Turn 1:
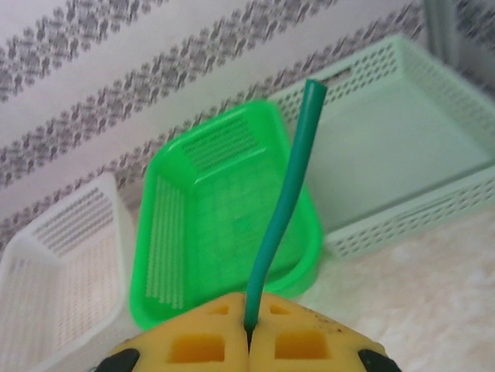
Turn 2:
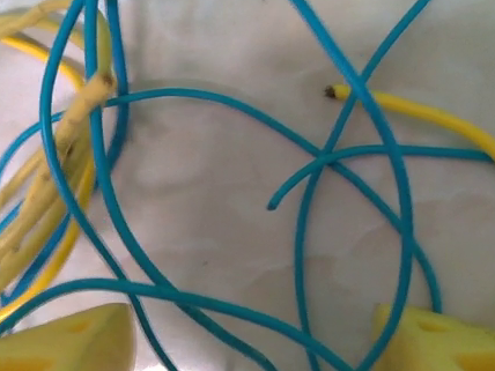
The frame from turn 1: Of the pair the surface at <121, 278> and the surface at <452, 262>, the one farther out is the surface at <121, 278>.
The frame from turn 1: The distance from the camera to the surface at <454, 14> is 56.4 cm.
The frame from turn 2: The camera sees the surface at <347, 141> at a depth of 9.6 cm.
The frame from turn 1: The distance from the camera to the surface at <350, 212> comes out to 49.9 cm.
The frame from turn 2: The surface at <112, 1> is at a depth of 10.8 cm.
